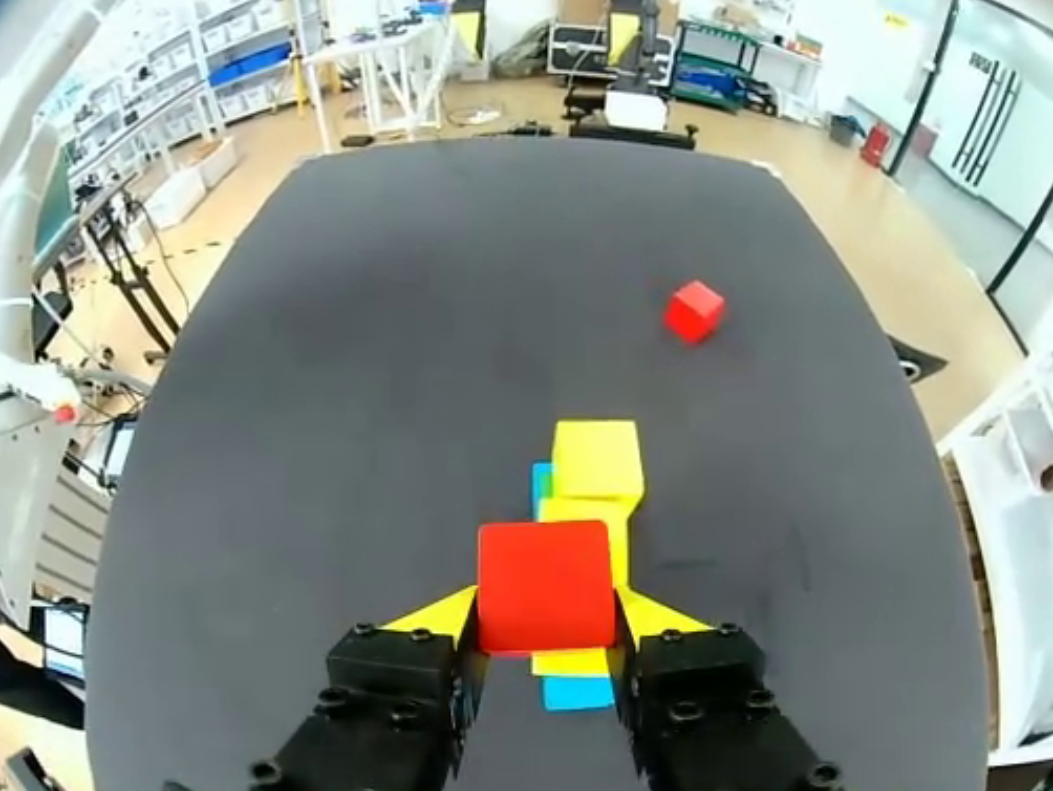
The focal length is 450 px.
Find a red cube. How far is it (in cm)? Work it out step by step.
Location: (546, 584)
Opposite edges: (477, 589), (613, 589)
Size in the image = 613 - 477 = 136 px
True size ≈ 3.3 cm
Distance from the camera = focal length · true size / size in the image = 450 · 3.3 / 136 = 10.9 cm
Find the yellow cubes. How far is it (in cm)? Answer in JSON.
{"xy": [596, 462], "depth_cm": 15.6}
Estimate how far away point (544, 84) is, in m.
2.656
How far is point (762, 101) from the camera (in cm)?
268.7
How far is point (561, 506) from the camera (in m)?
0.148
